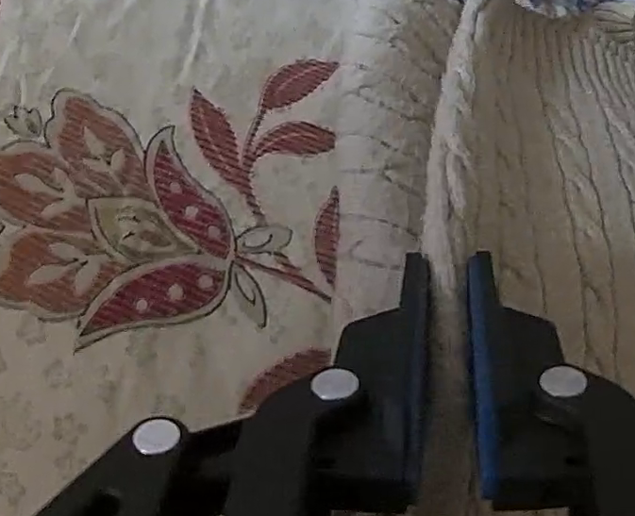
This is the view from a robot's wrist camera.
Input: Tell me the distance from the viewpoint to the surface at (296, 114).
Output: Its depth is about 18.6 centimetres.
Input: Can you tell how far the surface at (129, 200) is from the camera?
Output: It's roughly 15.6 centimetres from the lens.
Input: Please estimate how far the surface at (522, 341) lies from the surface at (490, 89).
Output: Approximately 12.4 centimetres.
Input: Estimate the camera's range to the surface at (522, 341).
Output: Its depth is about 9.1 centimetres.
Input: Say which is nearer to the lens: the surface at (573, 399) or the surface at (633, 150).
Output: Going with the surface at (573, 399).
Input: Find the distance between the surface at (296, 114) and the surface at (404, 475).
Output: Roughly 13.8 centimetres in a straight line.
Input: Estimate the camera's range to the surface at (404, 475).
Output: The camera is 7.1 centimetres from the surface at (404, 475).
